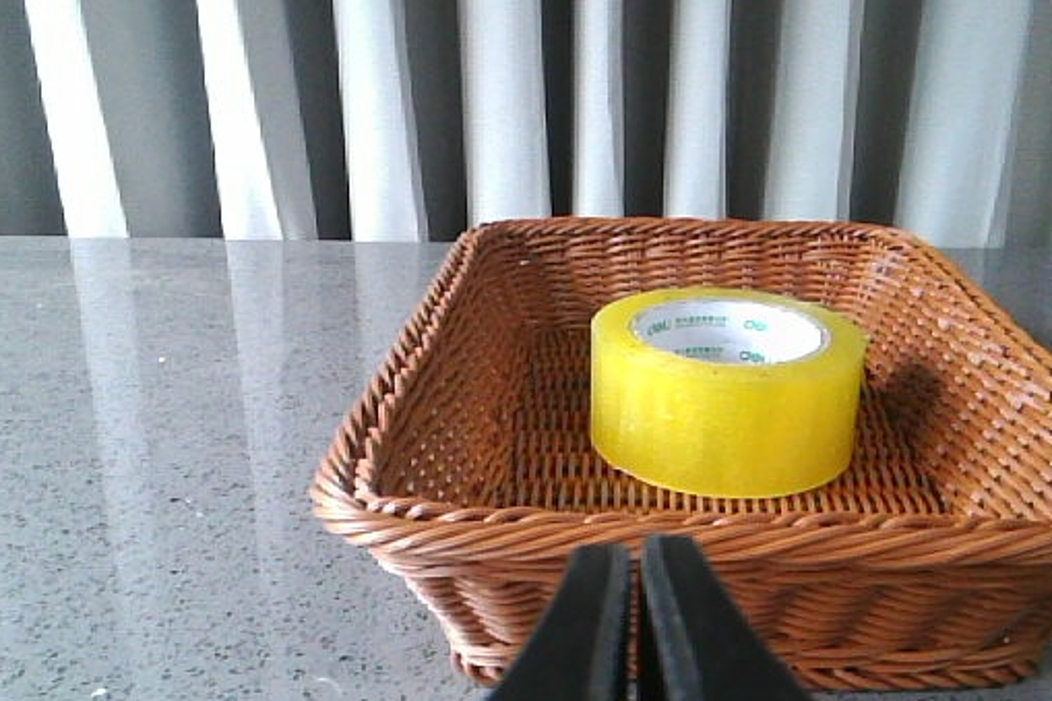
> How far should the jaws open to grab the tape (centimetres)? Round it. Tell me briefly.
I'd say 10cm.
> What's the depth of the tape in this frame (centimetres)? Round it. Tell me briefly.
The camera is 36cm from the tape.
